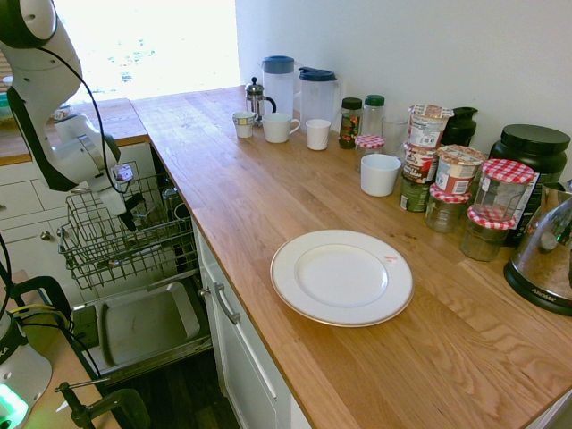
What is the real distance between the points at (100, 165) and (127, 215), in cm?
22.3
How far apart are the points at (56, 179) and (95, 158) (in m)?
0.090
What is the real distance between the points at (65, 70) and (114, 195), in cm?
34.9
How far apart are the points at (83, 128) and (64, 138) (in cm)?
6.5
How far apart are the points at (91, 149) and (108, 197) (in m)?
0.148
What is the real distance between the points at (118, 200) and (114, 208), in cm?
2.4
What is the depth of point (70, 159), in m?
0.771
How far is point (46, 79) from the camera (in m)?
0.614
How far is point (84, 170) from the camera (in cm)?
79.2
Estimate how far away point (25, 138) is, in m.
0.683
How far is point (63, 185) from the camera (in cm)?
77.8
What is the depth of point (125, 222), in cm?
100.9
